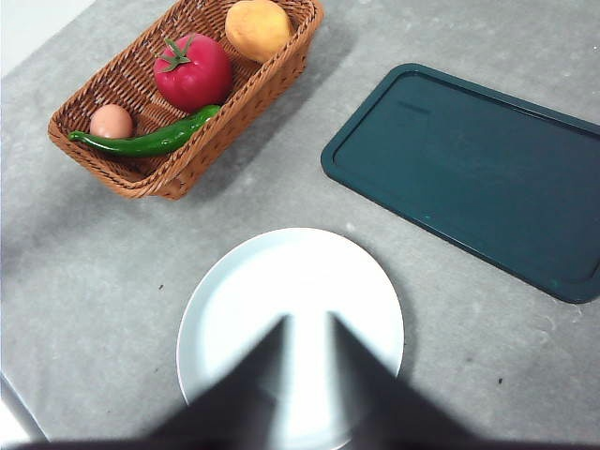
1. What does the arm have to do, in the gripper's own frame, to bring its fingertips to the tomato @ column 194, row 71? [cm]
left: 11.6 centimetres / up: 6.0 centimetres / forward: 35.9 centimetres
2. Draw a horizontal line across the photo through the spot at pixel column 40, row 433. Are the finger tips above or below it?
above
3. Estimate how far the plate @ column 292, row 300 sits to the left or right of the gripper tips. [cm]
left: 1.4 centimetres
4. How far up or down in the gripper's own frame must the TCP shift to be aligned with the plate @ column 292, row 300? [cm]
down: 12.1 centimetres
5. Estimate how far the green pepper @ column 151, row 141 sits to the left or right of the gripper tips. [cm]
left: 16.6 centimetres
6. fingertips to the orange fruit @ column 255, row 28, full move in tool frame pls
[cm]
left: 5.6 centimetres / up: 10.3 centimetres / forward: 39.5 centimetres
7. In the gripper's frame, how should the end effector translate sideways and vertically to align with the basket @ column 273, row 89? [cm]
left: 3.8 centimetres / up: 4.1 centimetres
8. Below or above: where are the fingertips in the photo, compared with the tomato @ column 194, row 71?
below
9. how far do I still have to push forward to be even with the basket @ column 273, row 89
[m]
0.383 metres
